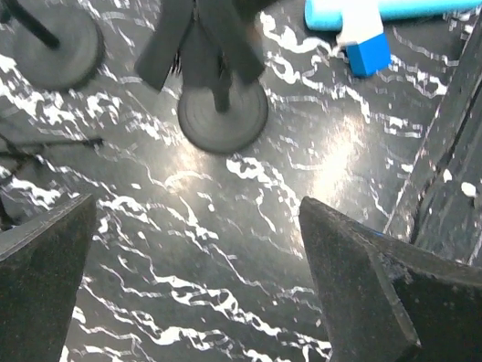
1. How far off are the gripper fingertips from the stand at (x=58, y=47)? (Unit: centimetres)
about 37.5cm
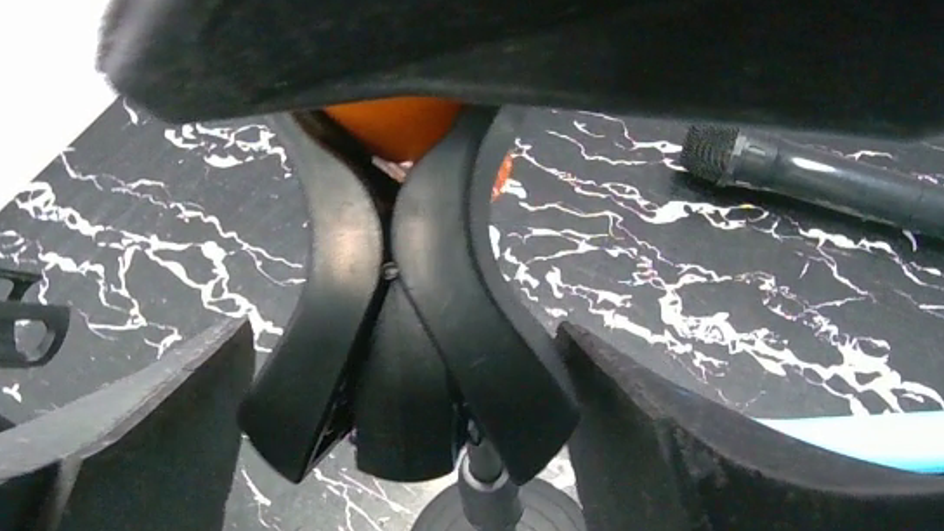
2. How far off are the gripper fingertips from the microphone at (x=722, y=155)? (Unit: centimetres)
about 39.7cm
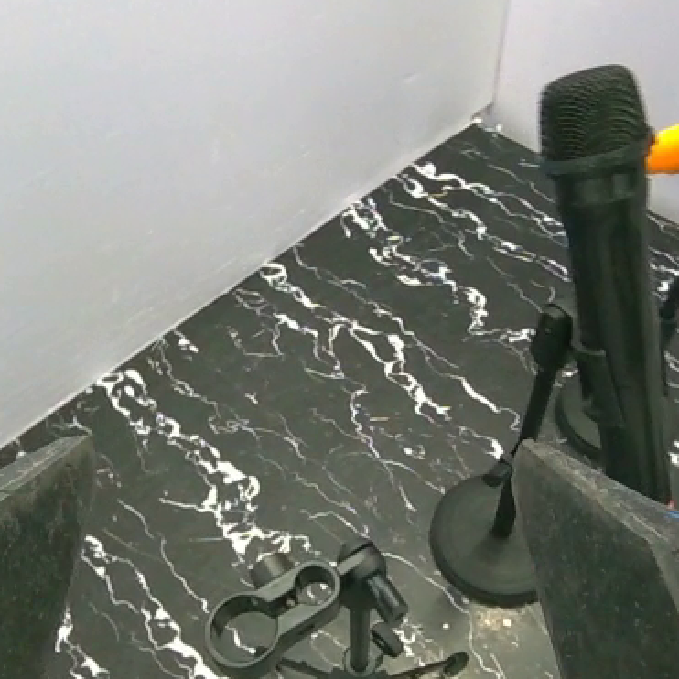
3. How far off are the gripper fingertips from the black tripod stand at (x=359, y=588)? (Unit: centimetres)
about 15.2cm
